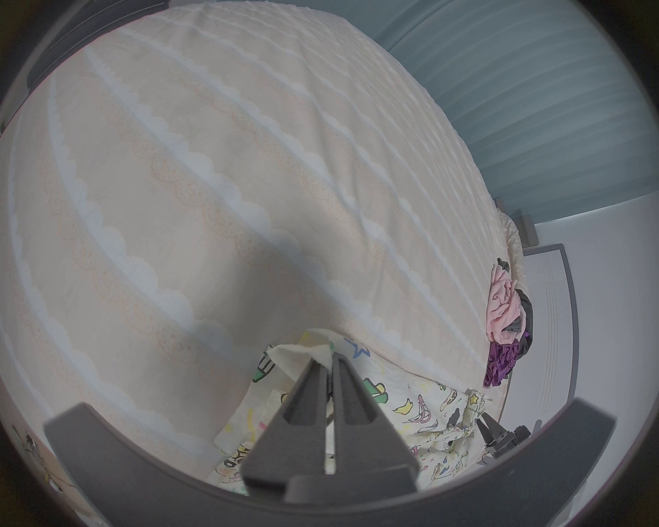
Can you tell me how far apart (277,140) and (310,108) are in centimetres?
7.6

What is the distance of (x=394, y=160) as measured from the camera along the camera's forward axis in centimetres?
22.5

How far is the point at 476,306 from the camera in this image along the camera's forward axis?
1.062 feet

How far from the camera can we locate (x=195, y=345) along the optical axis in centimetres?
8.5

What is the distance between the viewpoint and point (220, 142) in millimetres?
107

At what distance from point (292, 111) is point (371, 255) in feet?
0.553

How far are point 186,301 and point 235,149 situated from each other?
0.375ft

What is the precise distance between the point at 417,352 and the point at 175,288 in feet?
0.789

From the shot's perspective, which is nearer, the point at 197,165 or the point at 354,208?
the point at 197,165

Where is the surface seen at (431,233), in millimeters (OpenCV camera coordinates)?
(153, -45, 242)

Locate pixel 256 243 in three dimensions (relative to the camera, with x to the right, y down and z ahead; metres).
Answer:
(-0.048, -0.014, 0.114)

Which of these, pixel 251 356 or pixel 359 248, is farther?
pixel 359 248

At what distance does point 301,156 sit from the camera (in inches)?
5.66

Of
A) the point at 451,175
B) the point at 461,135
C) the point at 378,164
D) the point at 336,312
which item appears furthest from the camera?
the point at 461,135

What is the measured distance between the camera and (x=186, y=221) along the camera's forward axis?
0.092 m

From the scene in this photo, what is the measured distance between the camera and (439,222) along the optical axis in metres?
0.267

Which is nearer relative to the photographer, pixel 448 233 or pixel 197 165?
pixel 197 165

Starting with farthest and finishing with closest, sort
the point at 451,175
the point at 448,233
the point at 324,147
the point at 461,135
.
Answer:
the point at 461,135
the point at 451,175
the point at 448,233
the point at 324,147

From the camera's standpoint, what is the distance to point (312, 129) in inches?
6.14

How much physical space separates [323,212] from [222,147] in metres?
0.097

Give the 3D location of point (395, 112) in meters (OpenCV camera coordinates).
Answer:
(0.136, -0.306, 0.279)

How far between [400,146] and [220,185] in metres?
0.276

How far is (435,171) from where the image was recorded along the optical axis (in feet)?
1.019
